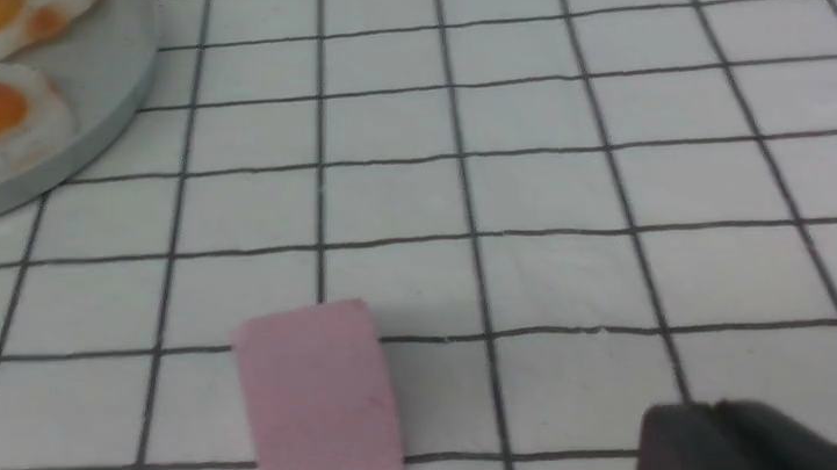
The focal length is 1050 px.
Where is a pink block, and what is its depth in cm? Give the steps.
Location: (314, 374)
Endpoints: (249, 416), (390, 386)
Size in the image = √((390 - 249)² + (416 - 386)²) = 144 px
Actual size ≈ 3.4 cm
Distance = focal length · actual size / size in the image = 1050 · 3.4 / 144 = 24.8 cm
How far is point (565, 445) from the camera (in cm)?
26.9
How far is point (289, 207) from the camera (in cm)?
34.8
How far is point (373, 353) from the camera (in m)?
0.253
